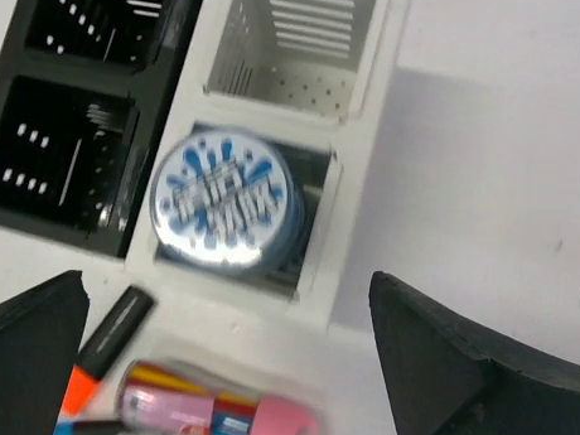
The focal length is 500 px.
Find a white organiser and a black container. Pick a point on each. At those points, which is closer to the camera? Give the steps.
White organiser: at (291, 57), depth ~ 35.5 cm
Black container: at (76, 107), depth ~ 31.3 cm
Depths: 31.3 < 35.5
Closer to the camera: black container
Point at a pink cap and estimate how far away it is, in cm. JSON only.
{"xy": [283, 433], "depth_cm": 31.2}
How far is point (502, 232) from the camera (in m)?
0.345
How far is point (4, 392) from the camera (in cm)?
10.0
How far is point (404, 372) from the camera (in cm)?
11.7
